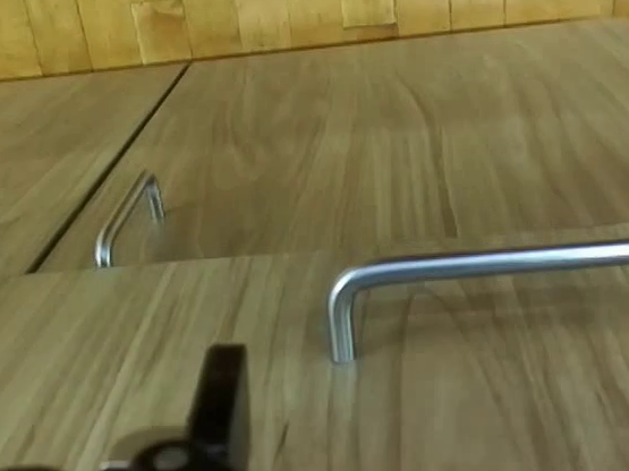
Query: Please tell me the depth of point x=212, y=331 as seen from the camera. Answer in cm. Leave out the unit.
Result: 26.2
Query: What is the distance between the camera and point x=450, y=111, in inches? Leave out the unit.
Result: 23.8
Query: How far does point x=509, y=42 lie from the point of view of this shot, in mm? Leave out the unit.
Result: 789
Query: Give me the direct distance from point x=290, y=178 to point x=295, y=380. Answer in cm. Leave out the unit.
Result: 29.1
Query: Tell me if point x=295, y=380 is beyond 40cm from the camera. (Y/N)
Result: N
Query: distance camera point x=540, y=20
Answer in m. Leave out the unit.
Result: 0.928
